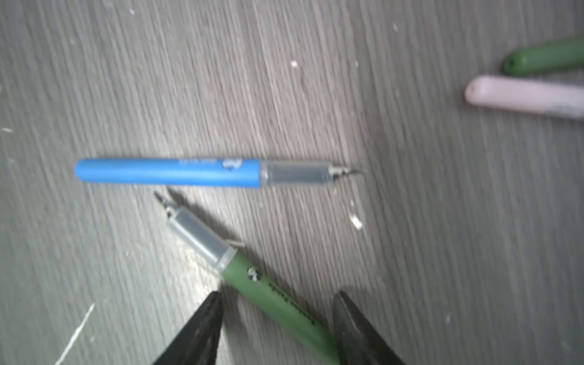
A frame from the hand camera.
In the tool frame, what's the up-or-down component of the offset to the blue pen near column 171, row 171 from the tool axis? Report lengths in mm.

53mm up

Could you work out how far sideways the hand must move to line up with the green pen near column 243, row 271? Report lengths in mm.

14mm left

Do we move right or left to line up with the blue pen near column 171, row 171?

left

